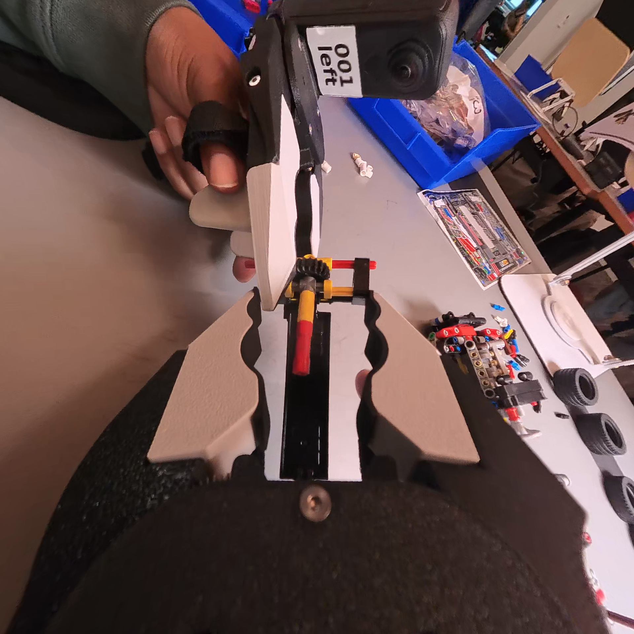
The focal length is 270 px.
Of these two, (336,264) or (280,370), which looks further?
(280,370)

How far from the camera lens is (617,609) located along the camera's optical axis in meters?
0.22

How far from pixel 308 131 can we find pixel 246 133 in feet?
0.16

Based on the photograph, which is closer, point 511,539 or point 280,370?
point 511,539

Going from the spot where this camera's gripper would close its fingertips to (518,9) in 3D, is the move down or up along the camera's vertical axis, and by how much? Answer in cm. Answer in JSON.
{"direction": "up", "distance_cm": 408.7}

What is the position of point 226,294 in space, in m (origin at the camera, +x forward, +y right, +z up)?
(0.186, -0.064, 0.016)

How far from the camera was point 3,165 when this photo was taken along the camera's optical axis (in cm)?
15.7

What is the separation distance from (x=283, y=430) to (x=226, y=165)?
0.423ft

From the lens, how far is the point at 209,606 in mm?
38

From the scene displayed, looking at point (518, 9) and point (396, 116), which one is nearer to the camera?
point (396, 116)

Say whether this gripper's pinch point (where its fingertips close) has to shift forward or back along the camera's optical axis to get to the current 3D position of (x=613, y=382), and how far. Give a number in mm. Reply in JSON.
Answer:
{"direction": "forward", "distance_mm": 248}

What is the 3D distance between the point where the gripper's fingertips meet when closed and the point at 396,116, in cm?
33.5

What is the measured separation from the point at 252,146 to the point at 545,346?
415mm

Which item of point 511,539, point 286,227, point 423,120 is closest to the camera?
point 511,539

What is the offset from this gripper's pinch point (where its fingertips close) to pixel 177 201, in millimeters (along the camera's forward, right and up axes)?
(48, -105, 73)

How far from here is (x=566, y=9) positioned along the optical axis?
3.21 m

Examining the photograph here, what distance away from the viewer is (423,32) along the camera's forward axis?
133 mm

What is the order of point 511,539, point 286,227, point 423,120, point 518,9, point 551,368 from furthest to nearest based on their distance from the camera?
1. point 518,9
2. point 423,120
3. point 551,368
4. point 286,227
5. point 511,539

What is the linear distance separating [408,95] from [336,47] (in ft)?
0.17

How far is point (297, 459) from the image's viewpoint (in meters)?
0.12

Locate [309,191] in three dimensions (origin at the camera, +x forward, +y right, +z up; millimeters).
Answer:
(166, -5, 78)

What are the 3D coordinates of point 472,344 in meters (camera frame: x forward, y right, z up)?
(0.225, 0.131, -0.023)

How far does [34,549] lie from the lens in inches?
4.13

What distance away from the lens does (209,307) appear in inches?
6.97

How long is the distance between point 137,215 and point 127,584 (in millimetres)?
202

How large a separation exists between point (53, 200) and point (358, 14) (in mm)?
202

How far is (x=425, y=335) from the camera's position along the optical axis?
10.22 inches
